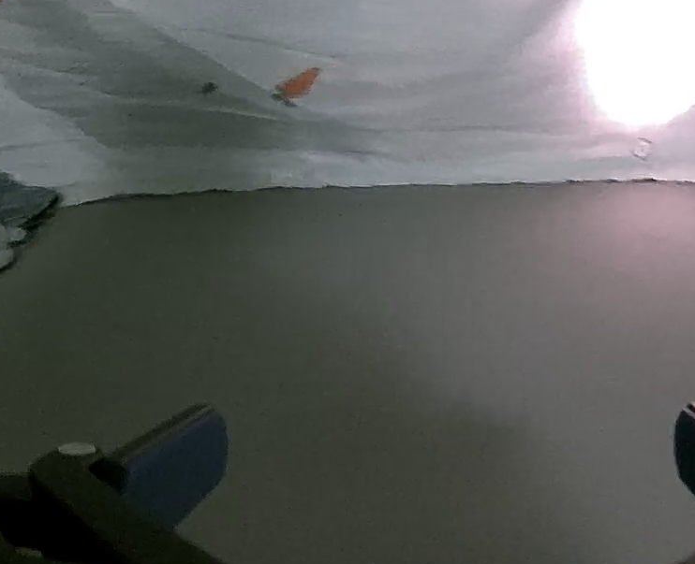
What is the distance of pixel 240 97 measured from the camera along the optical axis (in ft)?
2.84

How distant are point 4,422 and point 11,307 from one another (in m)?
0.21

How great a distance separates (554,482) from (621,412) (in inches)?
3.65

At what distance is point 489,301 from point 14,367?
470 mm

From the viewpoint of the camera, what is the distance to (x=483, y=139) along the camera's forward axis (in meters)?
0.86

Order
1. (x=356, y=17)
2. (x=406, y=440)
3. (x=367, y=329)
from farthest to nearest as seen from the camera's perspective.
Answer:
(x=356, y=17) → (x=367, y=329) → (x=406, y=440)

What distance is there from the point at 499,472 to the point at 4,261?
0.65 m

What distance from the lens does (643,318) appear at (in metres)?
0.60

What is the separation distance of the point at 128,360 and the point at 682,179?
0.72 metres

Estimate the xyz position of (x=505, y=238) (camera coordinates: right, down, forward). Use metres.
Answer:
(0.175, -0.049, 0.759)

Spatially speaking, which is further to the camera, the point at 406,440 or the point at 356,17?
the point at 356,17

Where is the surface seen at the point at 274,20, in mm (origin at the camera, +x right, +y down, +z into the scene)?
(-96, -318, 811)

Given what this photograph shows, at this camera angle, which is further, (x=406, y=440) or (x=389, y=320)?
(x=389, y=320)

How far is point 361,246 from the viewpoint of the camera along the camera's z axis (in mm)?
773

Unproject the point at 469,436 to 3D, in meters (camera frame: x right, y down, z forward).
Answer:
(0.088, 0.115, 0.500)

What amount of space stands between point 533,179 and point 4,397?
0.68 meters

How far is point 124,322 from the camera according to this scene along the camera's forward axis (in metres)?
0.68

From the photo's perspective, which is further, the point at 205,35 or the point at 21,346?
the point at 205,35

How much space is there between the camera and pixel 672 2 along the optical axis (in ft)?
2.43

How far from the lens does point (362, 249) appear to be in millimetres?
767

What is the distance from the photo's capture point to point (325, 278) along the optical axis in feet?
2.36

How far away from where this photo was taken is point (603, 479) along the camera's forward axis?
444mm

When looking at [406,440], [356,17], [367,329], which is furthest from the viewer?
[356,17]
